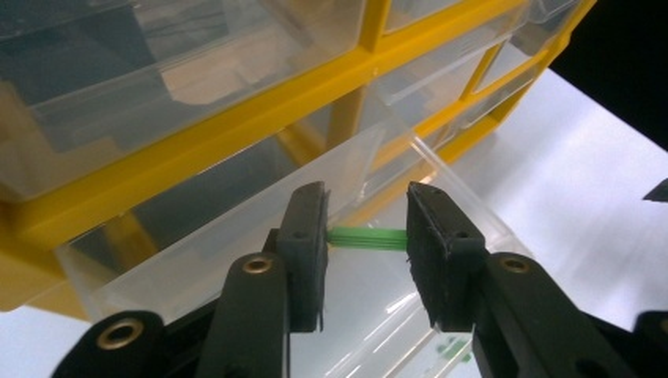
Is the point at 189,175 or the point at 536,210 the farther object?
the point at 536,210

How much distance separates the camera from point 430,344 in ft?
0.938

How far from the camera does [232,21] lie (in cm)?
9.0

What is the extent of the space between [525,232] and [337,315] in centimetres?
21.2

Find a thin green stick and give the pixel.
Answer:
(366, 238)

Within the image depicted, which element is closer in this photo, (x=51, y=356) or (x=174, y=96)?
(x=174, y=96)

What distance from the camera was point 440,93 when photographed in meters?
0.221

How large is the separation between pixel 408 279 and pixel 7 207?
0.282 m

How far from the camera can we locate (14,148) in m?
0.075

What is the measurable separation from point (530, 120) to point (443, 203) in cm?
40.6

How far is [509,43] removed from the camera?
22.6 centimetres

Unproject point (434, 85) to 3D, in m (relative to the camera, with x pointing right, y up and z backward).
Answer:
(0.059, 0.061, -0.202)

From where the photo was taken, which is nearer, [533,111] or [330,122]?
[330,122]

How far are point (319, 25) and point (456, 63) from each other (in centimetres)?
9.0

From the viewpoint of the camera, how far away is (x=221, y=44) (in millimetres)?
93

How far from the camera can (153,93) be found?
89 mm

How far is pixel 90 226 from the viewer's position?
9.3 cm

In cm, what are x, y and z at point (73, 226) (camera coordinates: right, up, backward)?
(-6.9, -1.0, -9.0)
